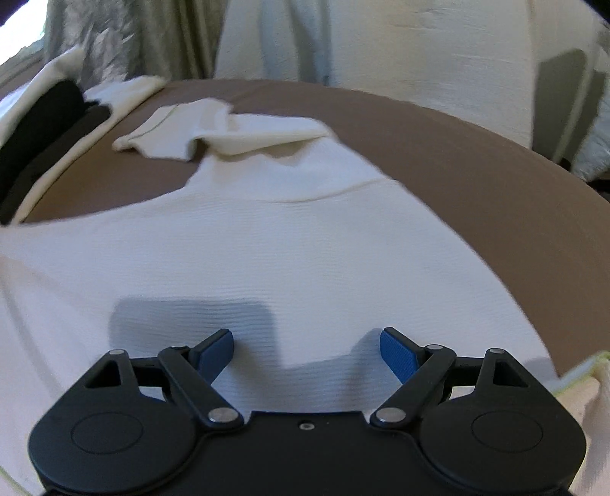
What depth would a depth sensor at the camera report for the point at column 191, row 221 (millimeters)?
199

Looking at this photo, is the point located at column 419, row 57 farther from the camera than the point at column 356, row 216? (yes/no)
Yes

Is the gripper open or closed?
It is open.

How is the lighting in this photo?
Fairly dim, with soft shadows

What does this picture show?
A black gripper with blue pads is in front of a white garment spread out on a brown surface, with other fabric around it.

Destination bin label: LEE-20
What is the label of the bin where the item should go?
The item should go in the bin labelled LEE-20.

